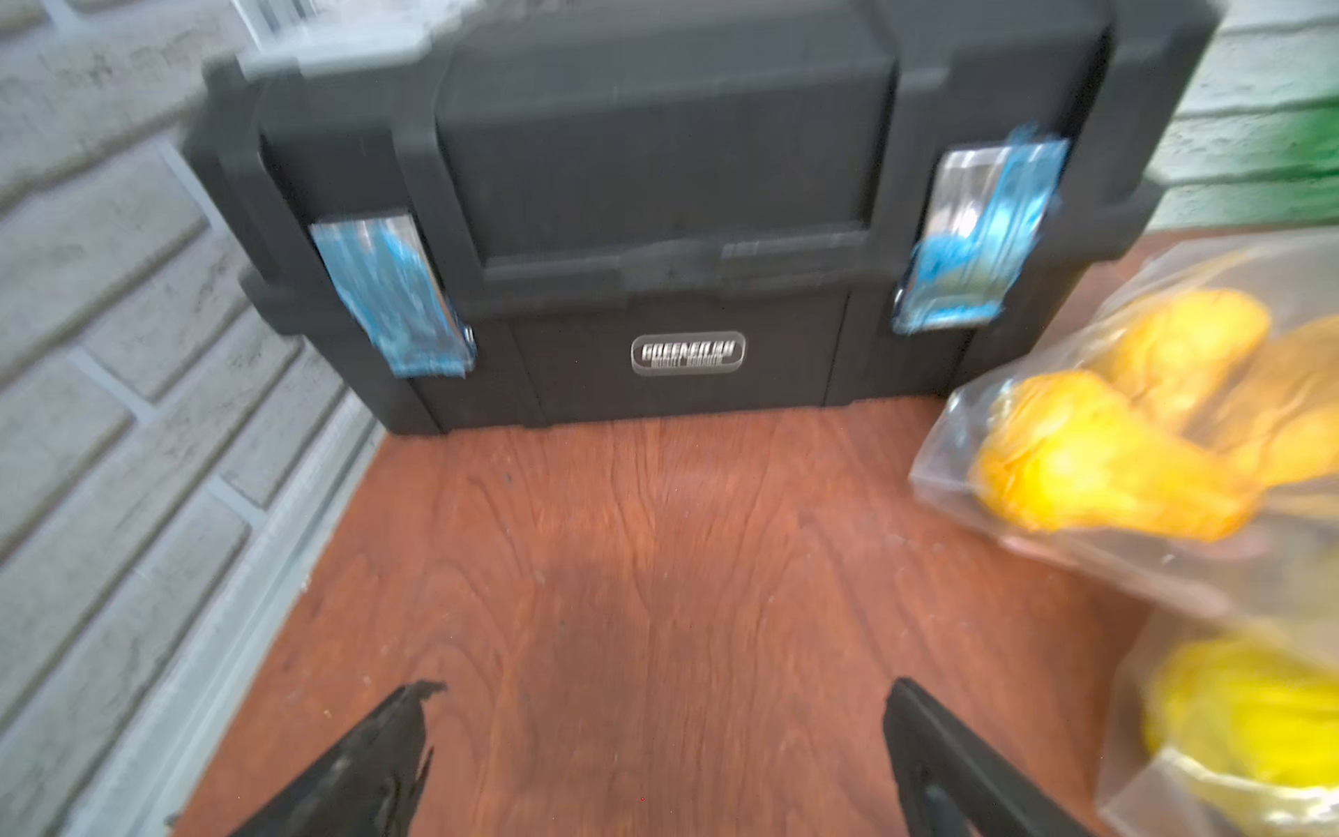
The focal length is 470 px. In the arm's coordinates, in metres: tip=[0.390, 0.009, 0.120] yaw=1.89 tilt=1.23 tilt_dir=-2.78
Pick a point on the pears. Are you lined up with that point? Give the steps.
Pears: pixel (1086, 465)
Where the gripper would land if lowered vertically: (694, 792)
Gap right in the picture ≈ 0.166 m
Gap up in the picture ≈ 0.091 m
Picture right, in the arm's axes = (cos(yaw), sin(yaw)) = (cos(1.89), sin(1.89)) = (-0.314, 0.949)
Picture up, in the arm's axes = (-sin(yaw), cos(yaw)) = (-0.949, -0.314)
Move = gap right × picture right + gap up × picture up = 0.166 × (-0.314, 0.949) + 0.091 × (-0.949, -0.314) = (-0.138, 0.129) m
New position = tip + move = (0.390, 0.009) + (-0.138, 0.129) = (0.252, 0.138) m
Length of the move = √((-0.138)² + 0.129²) = 0.189 m
Lined up (within 0.02 m)? 0.189 ≥ 0.02, so no
